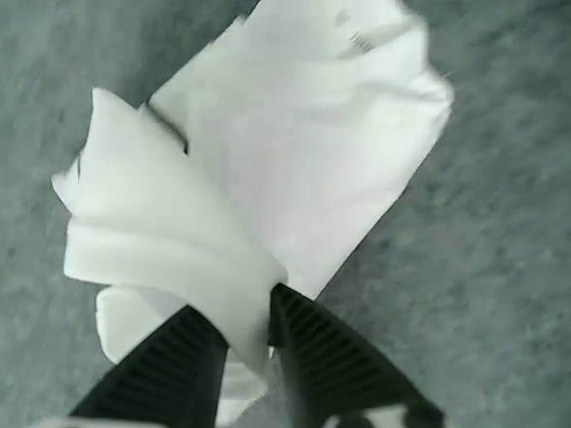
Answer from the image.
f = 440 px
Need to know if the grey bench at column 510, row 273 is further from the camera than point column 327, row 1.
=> yes
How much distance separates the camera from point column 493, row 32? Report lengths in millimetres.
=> Roughly 183 millimetres from the viewpoint.
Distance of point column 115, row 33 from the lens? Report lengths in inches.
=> I'd estimate 7.7 inches.
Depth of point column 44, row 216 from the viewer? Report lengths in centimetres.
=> Somewhere near 22.0 centimetres.
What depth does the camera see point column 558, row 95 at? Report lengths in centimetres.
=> Around 19.1 centimetres.
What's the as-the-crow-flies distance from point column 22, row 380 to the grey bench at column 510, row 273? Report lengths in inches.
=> Around 10.7 inches, point to point.
